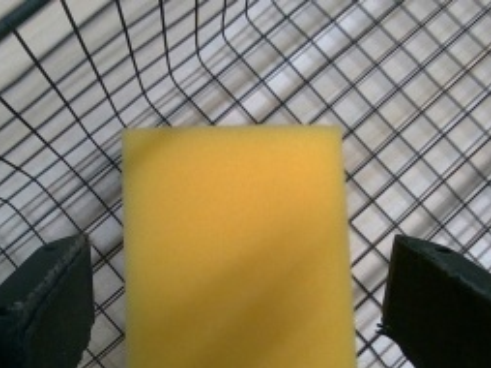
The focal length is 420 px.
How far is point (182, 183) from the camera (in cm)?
12.7
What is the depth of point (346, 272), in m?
0.13
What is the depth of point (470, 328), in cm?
7.2
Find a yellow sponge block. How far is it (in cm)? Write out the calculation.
Position in the image: (240, 367)
Opposite edges: (127, 296), (349, 294)
Apparent size = sqrt((349 - 127)**2 + (296 - 294)**2) = 222 px
True size ~ 6.6 cm
Depth = focal length * true size / apparent size = 420 * 6.6 / 222 = 12.5 cm
